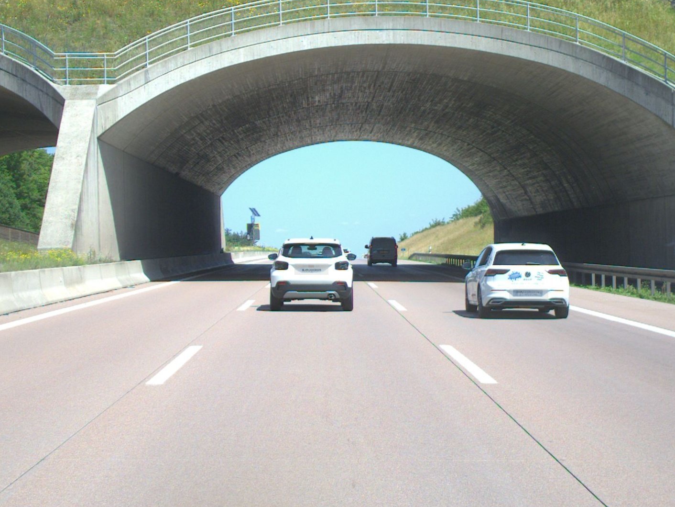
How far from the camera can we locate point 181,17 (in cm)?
6037

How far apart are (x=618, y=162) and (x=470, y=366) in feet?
164

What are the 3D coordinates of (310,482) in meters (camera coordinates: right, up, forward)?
(-0.17, -1.44, 10.34)

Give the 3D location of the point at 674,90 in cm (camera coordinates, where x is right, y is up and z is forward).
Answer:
(1112, 533, 5397)

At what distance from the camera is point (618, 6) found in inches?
2368

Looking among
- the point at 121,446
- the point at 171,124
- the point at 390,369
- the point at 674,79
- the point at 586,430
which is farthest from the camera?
the point at 171,124

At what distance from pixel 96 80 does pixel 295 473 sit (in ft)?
153

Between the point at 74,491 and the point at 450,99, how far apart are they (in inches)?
2728

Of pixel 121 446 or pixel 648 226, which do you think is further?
pixel 648 226

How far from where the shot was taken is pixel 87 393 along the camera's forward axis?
1614cm

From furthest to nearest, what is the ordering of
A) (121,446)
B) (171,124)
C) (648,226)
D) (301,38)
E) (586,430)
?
1. (648,226)
2. (171,124)
3. (301,38)
4. (586,430)
5. (121,446)

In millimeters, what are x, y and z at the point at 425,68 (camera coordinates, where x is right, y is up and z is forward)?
(3563, 7473, 66636)

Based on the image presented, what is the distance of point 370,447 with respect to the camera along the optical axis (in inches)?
477

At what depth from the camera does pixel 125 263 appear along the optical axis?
5092 cm

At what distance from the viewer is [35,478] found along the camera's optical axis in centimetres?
1042

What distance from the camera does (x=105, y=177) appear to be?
169 ft

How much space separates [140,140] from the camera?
59.5 meters

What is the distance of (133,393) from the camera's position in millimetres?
16111

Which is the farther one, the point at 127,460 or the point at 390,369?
the point at 390,369

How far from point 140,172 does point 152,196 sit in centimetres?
426

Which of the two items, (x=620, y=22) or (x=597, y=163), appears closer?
(x=620, y=22)

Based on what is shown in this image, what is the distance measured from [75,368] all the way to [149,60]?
129ft

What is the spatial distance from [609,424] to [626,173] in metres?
56.2
